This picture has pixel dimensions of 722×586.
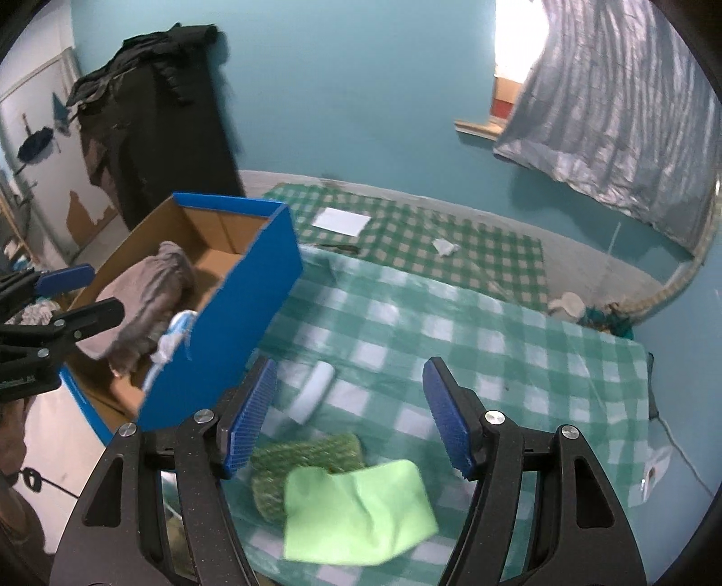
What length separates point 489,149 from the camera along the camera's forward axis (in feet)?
2.378

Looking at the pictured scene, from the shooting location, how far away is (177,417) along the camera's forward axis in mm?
195

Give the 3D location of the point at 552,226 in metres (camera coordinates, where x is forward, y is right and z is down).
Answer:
(0.795, 0.734, -0.237)

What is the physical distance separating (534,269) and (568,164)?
14.51 inches

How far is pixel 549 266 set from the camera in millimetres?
902

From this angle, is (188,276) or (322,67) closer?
(188,276)

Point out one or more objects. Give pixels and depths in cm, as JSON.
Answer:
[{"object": "light green cloth", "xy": [357, 510], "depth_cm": 18.1}, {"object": "green checked blanket", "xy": [497, 343], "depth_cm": 29.4}, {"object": "pale roll", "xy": [314, 390], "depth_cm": 26.2}]

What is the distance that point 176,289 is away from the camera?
1.059 ft

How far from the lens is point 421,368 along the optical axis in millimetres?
284

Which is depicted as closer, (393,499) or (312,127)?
(393,499)

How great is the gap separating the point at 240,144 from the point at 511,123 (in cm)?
113.5

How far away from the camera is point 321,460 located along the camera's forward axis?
8.53 inches

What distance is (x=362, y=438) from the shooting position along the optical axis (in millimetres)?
241

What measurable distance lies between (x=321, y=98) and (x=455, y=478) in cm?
108.2

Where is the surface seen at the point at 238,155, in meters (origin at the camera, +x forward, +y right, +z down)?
(1.181, -0.550, -0.672)

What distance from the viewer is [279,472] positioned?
0.210 m

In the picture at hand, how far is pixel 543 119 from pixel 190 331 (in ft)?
2.996

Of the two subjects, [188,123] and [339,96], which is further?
[188,123]
